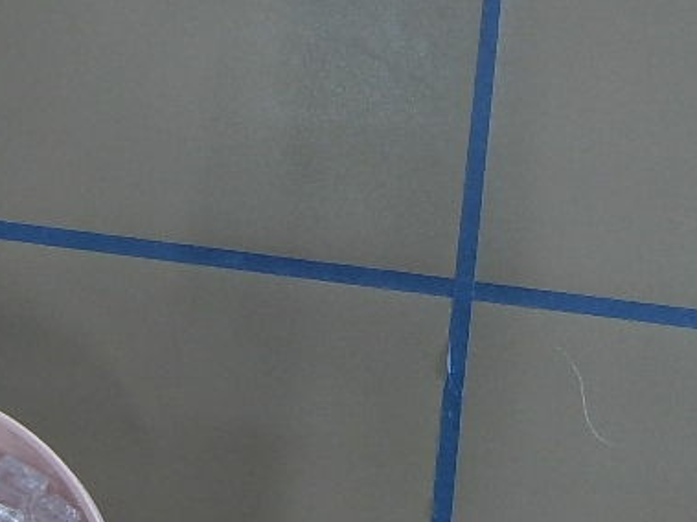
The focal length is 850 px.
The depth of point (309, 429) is 0.428 m.
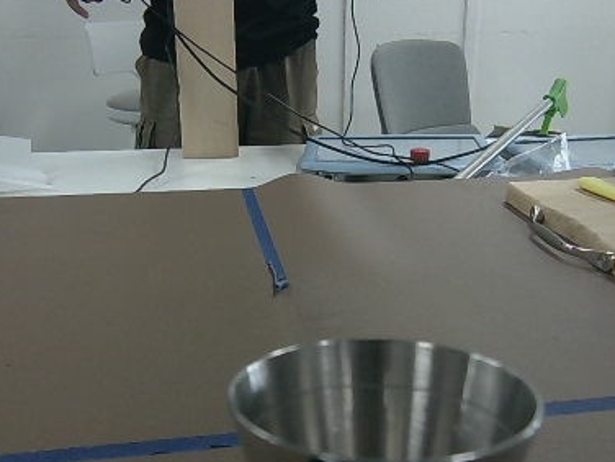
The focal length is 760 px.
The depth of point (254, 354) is 0.388 m.
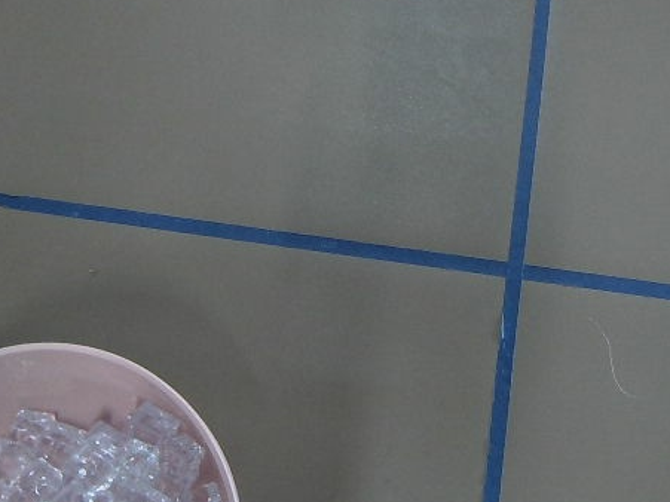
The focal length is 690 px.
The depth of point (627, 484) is 0.406 m.
